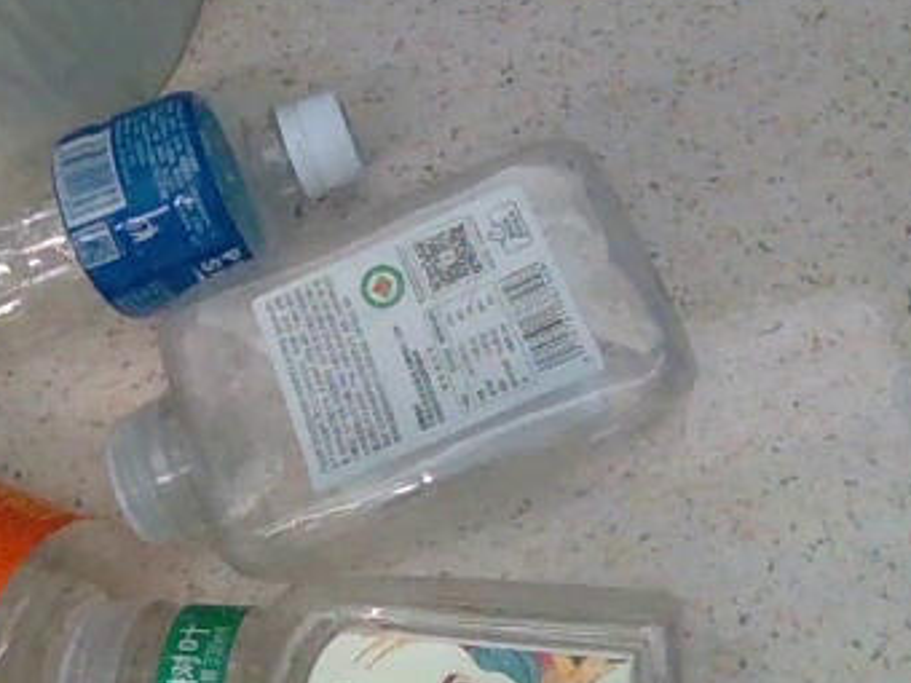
(1) I want to add a text label beside the blue-labelled bottle at 170,191 on its side facing the gripper. Should it go to the right or left of the blue-labelled bottle at 170,191?
A: left
B: right
Solution: B
(2) If you kept only the pixel columns with index below width / 2, would the blue-labelled bottle at 170,191 still be visible?
A: no
B: yes
Solution: B
